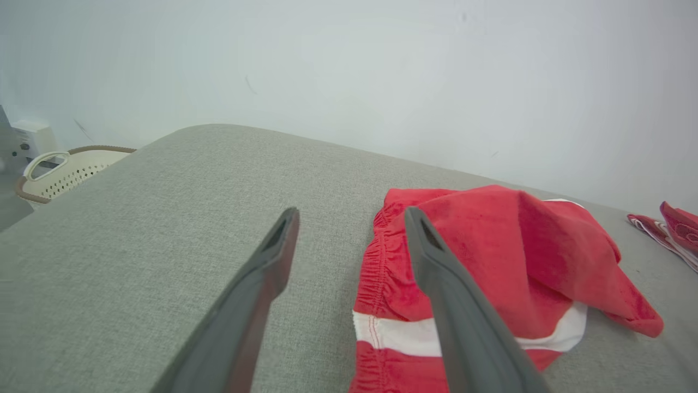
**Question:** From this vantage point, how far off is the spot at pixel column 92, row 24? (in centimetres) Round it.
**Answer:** Roughly 51 cm

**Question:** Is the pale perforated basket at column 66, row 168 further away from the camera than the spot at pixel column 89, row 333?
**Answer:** Yes

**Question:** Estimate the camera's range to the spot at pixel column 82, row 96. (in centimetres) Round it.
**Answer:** Roughly 59 cm

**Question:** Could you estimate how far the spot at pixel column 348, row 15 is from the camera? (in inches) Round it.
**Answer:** Roughly 19 in

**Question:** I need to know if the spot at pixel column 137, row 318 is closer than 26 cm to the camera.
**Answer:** Yes

